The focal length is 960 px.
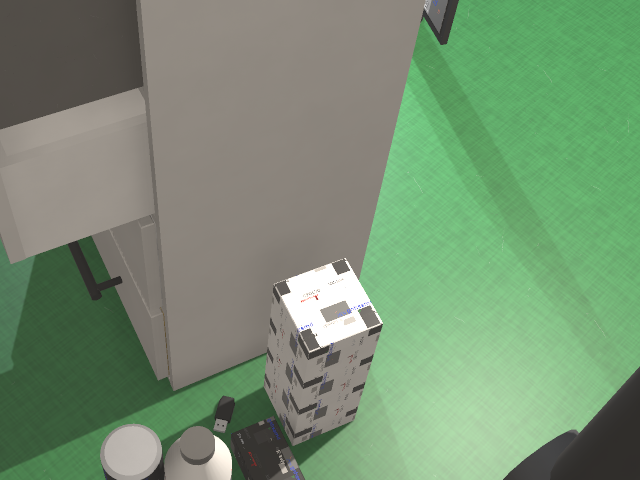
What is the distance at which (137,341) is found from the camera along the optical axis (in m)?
1.037

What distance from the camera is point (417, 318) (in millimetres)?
1085

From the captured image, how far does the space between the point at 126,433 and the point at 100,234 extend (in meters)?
0.257

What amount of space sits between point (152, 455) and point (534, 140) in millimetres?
677

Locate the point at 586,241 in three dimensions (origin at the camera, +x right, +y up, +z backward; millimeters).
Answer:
(325, -2, -1167)

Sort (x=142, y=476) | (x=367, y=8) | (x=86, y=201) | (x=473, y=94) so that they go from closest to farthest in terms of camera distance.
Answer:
(x=367, y=8), (x=86, y=201), (x=142, y=476), (x=473, y=94)

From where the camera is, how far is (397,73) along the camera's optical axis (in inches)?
29.34

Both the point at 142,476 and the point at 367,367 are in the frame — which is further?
the point at 367,367

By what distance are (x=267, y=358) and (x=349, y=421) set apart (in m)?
0.118

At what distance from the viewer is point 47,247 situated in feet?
2.406

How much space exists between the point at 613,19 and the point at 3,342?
0.955 m

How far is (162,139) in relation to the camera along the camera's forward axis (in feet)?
2.206

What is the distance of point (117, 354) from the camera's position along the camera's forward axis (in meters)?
1.026

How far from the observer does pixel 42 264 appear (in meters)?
1.080

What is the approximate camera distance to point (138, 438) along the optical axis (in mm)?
836

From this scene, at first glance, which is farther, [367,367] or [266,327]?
[266,327]

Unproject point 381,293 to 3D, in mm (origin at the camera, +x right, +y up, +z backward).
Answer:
(71, -61, -1099)

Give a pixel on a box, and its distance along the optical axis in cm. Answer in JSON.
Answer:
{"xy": [319, 349], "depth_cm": 81.6}

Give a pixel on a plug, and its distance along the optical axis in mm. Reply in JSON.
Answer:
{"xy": [224, 413], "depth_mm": 990}
